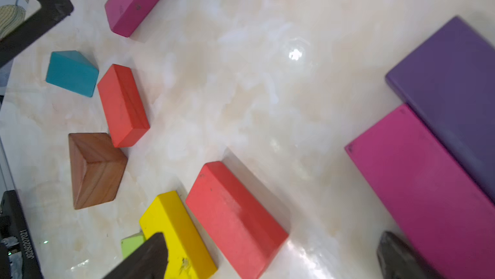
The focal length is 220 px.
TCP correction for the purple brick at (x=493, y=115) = 7.2 cm to the right, 5.8 cm up
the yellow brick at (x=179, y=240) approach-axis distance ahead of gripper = 2.9 cm
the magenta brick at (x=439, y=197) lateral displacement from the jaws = 5.7 cm to the right
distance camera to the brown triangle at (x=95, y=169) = 17.2 cm
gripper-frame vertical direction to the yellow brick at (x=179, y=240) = down
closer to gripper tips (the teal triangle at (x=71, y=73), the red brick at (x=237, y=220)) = the red brick
